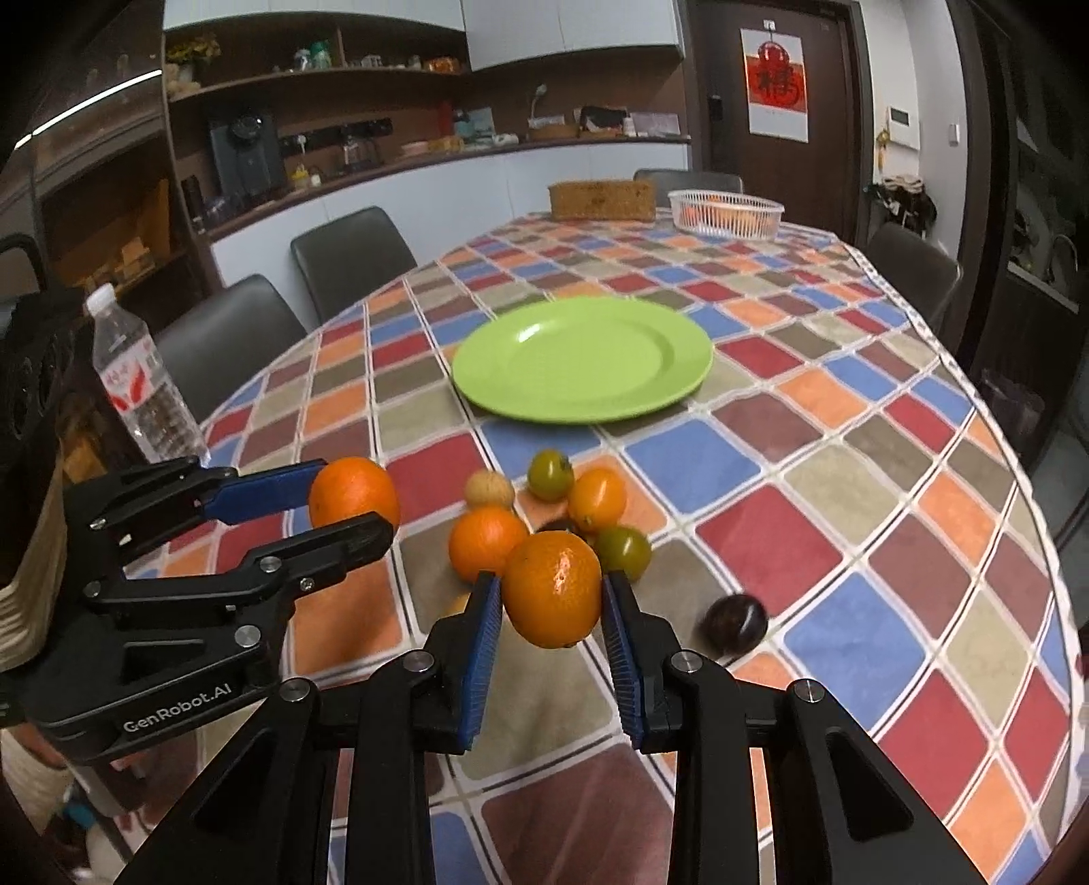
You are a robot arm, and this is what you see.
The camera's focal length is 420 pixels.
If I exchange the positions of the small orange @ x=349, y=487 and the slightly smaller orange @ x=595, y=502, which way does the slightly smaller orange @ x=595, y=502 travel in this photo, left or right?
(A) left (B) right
A

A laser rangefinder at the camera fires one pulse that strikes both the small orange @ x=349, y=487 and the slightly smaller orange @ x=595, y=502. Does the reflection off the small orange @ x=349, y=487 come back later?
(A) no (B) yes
A

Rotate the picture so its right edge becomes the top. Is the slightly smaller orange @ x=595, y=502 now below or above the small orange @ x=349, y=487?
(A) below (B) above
B

